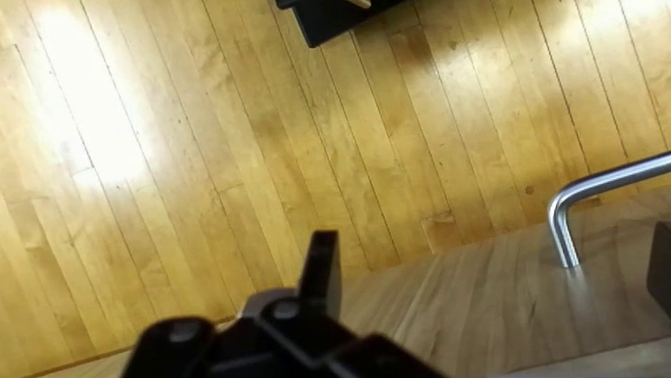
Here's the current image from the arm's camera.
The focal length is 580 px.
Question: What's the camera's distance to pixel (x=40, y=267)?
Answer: about 132.9 cm

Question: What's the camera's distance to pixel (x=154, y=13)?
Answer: about 113.7 cm

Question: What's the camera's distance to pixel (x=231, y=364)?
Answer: about 11.3 cm

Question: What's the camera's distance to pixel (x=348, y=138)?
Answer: about 101.9 cm

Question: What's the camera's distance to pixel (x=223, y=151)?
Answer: about 111.4 cm

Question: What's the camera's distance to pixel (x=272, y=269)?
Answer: about 111.6 cm

